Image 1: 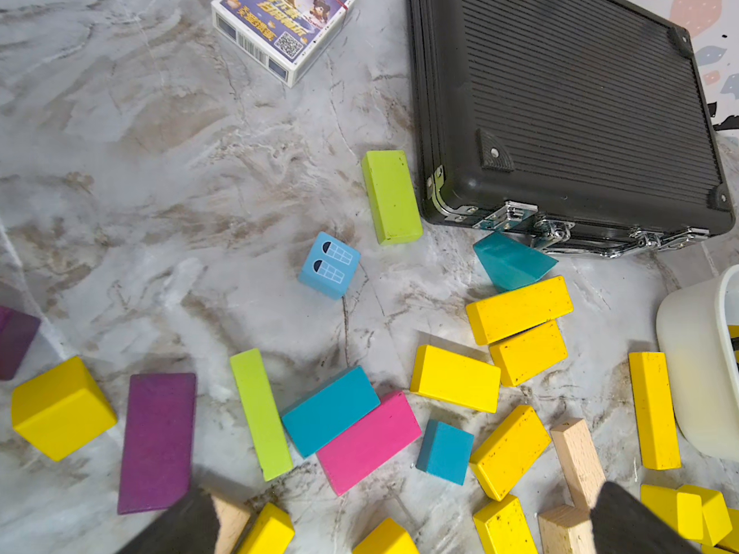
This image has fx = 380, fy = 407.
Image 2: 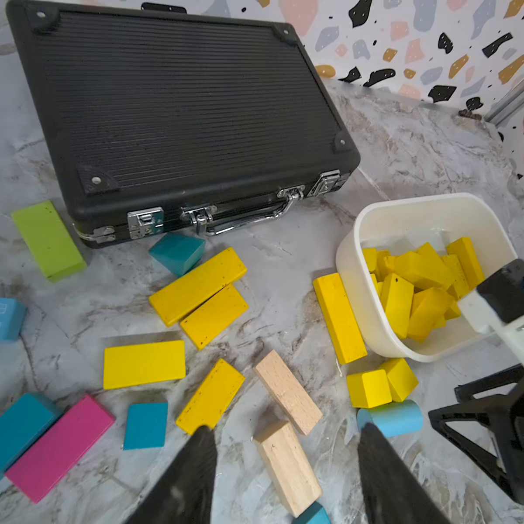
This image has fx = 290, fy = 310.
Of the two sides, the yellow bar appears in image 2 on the left.
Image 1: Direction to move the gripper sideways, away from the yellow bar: left.
